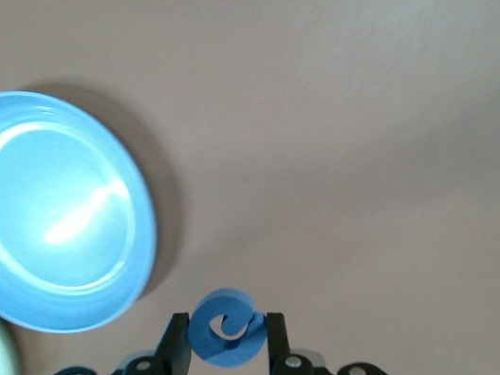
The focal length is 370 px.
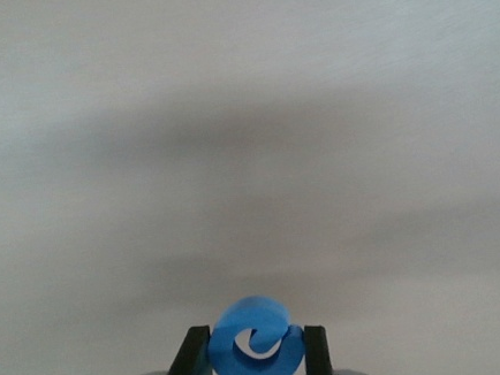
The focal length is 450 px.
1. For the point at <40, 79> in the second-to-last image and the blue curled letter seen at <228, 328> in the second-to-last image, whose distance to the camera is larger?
The point at <40, 79> in the second-to-last image.
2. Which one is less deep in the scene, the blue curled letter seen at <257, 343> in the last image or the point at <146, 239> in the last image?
The blue curled letter seen at <257, 343> in the last image.
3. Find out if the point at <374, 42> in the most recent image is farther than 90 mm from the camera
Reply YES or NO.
YES.
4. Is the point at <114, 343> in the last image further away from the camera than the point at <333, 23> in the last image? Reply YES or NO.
YES.
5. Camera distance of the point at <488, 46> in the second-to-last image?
233 mm.
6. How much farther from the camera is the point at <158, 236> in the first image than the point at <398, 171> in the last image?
91 mm.
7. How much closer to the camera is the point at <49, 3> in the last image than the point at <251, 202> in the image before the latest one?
70 mm.
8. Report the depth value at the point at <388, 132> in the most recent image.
199 mm.
